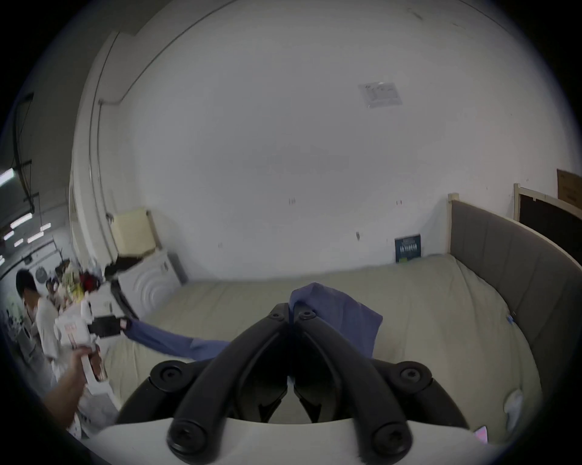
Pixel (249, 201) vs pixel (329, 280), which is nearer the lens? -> Pixel (329, 280)
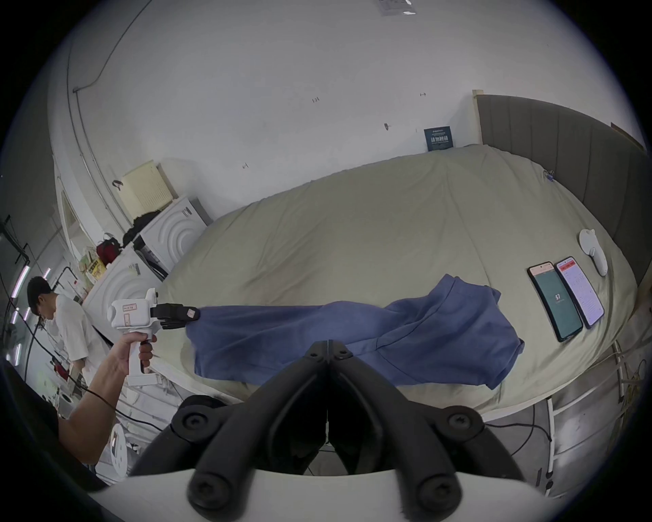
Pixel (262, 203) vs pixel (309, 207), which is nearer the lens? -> Pixel (309, 207)
